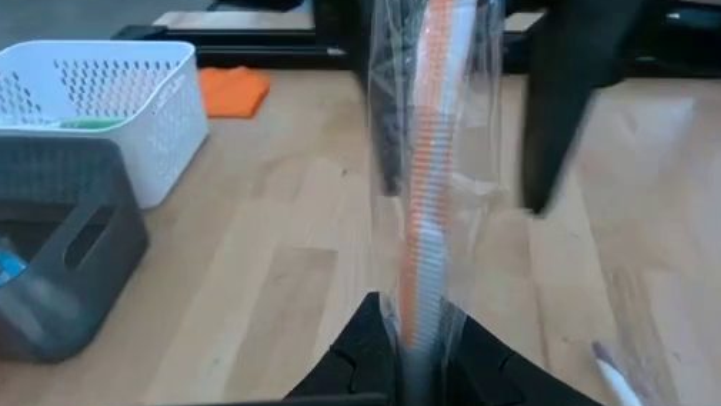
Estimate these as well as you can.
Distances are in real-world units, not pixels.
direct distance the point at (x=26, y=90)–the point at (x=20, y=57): 30 mm
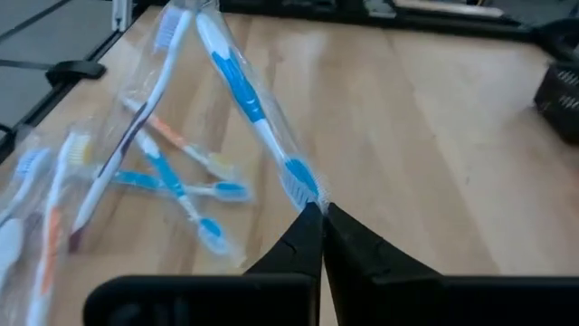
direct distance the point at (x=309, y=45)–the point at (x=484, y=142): 283 mm
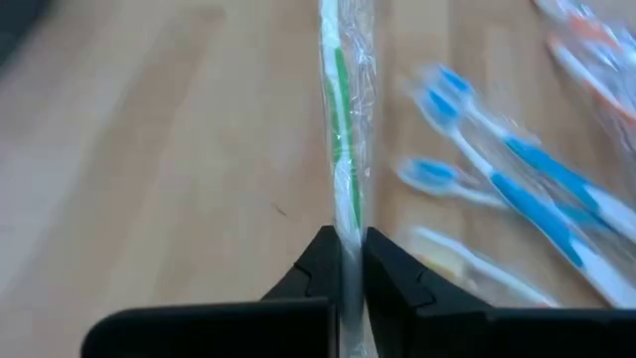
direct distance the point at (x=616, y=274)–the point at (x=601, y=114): 111 mm
